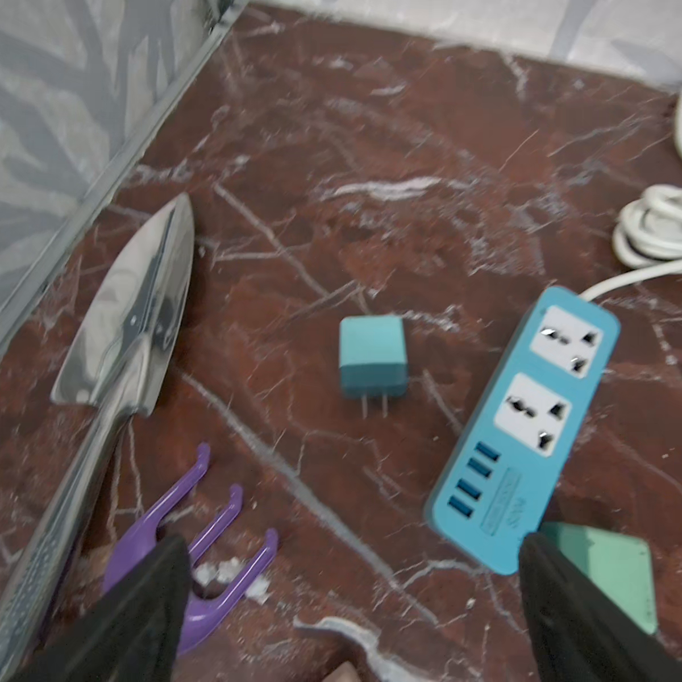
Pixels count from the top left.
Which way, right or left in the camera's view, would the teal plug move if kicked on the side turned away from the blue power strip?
right
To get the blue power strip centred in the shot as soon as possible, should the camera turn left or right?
right
